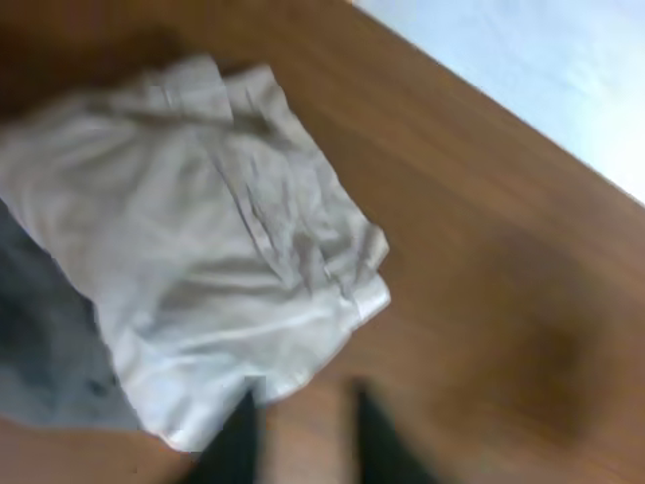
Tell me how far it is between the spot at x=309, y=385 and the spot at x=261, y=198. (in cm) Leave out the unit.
20.5

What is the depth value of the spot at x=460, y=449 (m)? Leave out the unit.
0.512

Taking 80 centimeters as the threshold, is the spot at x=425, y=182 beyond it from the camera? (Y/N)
N

